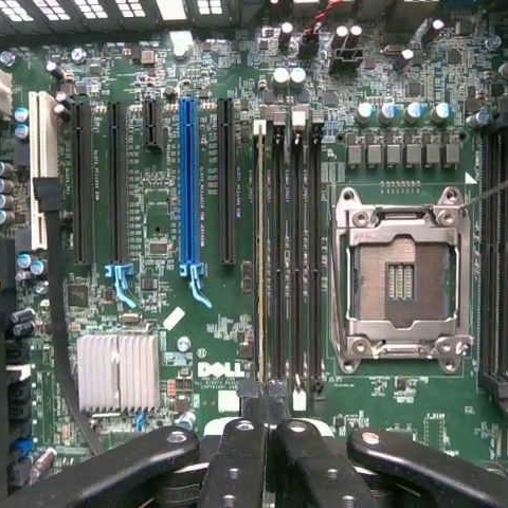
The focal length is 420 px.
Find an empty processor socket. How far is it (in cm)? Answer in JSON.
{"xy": [403, 277], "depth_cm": 23.0}
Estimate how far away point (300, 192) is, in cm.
22.9
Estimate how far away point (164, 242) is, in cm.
23.7
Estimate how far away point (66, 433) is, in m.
0.24
